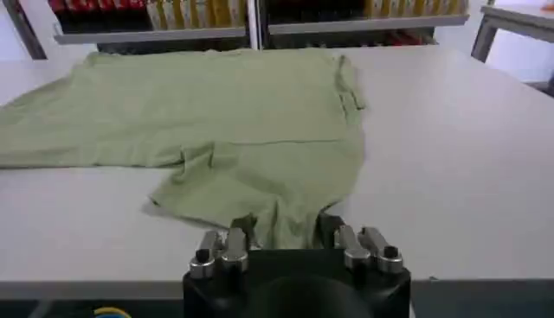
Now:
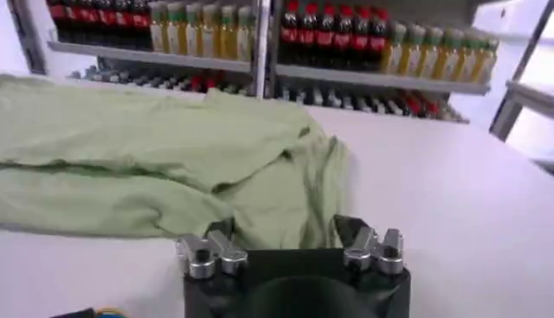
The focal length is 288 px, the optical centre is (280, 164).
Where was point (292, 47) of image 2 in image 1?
[280, 4]
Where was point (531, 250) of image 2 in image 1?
[466, 109]
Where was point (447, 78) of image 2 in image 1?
[428, 13]
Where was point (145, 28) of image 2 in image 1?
[142, 7]
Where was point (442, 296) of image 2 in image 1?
[406, 133]
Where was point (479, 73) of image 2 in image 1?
[458, 4]
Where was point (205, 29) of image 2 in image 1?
[198, 1]
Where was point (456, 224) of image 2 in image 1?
[419, 103]
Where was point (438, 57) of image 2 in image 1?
out of view
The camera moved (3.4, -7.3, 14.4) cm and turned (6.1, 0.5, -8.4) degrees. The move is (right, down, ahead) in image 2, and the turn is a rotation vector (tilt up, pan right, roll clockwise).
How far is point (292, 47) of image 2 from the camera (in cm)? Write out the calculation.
Match in image 1: (280, 4)
Lens distortion: small
Without the rotation = (280, 4) rotated by (-6.1, -0.5, 8.4) degrees = (298, 43)
Parallax in x = 298 − 292 = 6 px, too small to triangulate
Depth by eye ≈ 118.7 cm
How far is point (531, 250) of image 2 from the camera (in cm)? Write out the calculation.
Match in image 1: (466, 109)
Lens distortion: small
Without the rotation = (466, 109) rotated by (-6.1, -0.5, 8.4) degrees = (464, 167)
Parallax in y = 167 − 250 = -83 px
Pixels from centre = 167 − 164 = 3 px
Depth = (focal length × move down − pixels from centre × move ahead) / parallax = (288 × (-7.3) − 3 × 14.4) / (-83) = (-2102.4 − 43.2) / (-83) = -2145.6 / (-83) = 25.9 cm
